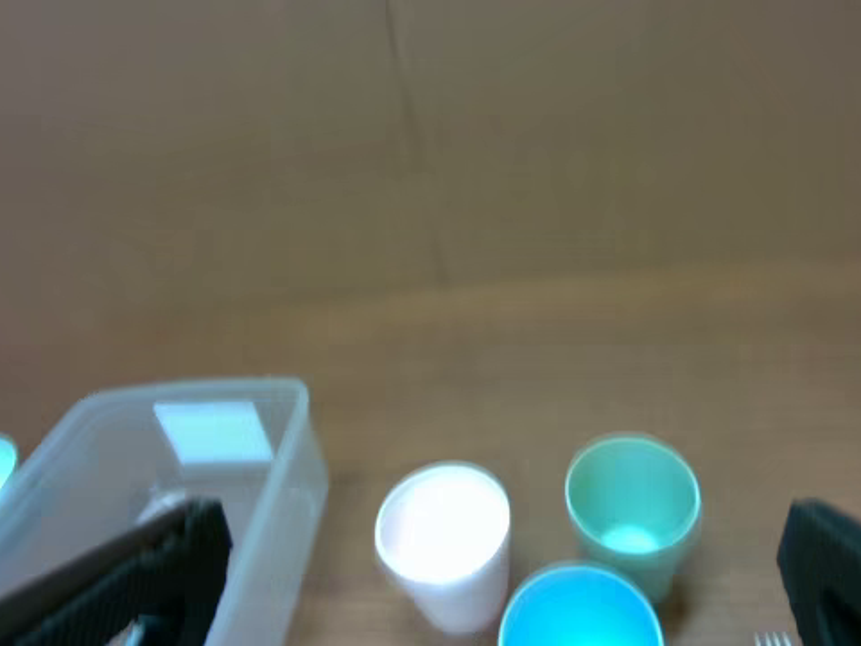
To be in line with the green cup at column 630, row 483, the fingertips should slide 0.086 metres right.
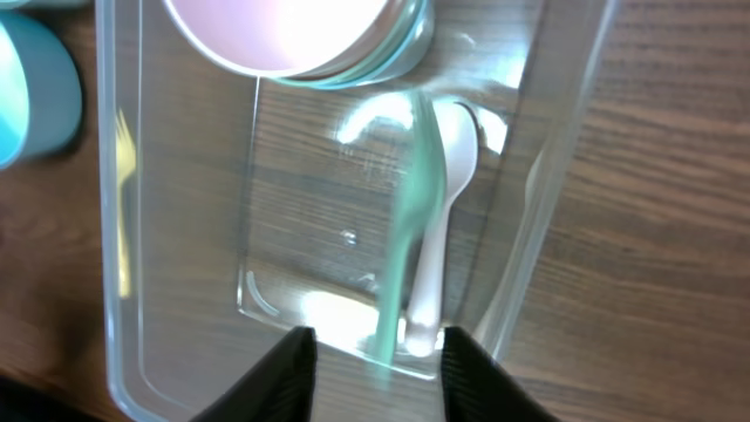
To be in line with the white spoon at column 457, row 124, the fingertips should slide 0.048 metres right.
